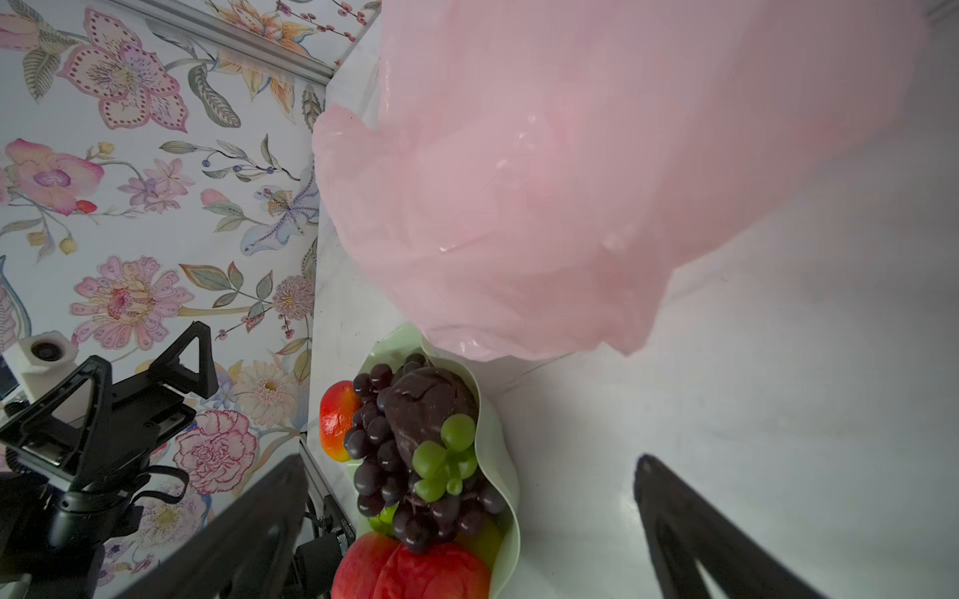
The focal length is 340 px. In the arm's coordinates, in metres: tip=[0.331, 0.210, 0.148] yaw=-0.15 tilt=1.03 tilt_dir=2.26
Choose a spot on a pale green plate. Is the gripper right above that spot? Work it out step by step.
Pale green plate: at (404, 342)
Where the gripper would land: (657, 408)
Error right in the picture ≈ -0.172 m
Error up in the picture ≈ 0.032 m
Picture right, in the arm's axes = (cos(yaw), sin(yaw)) = (cos(-0.15), sin(-0.15)) = (0.989, -0.149)
Picture up, in the arm's axes = (-sin(yaw), cos(yaw)) = (0.149, 0.989)
Move = error right * picture right + error up * picture up = -0.172 * (0.989, -0.149) + 0.032 * (0.149, 0.989) = (-0.165, 0.057) m
Target = tip + move = (0.331, 0.210) + (-0.165, 0.057) = (0.166, 0.267) m
Length of the move = sqrt((-0.165)^2 + 0.057^2) = 0.175 m
Lined up (within 0.02 m)? 0.175 >= 0.02, so no
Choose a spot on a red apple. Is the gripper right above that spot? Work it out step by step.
Red apple: at (447, 572)
Where the gripper would land: (657, 408)
Error right in the picture ≈ -0.088 m
Error up in the picture ≈ -0.085 m
Picture right, in the arm's axes = (cos(yaw), sin(yaw)) = (cos(-0.15), sin(-0.15)) = (0.989, -0.149)
Picture up, in the arm's axes = (-sin(yaw), cos(yaw)) = (0.149, 0.989)
Move = error right * picture right + error up * picture up = -0.088 * (0.989, -0.149) + (-0.085) * (0.149, 0.989) = (-0.100, -0.071) m
Target = tip + move = (0.331, 0.210) + (-0.100, -0.071) = (0.231, 0.139) m
Length of the move = sqrt((-0.100)^2 + (-0.071)^2) = 0.123 m
Lined up (within 0.02 m)? 0.123 >= 0.02, so no
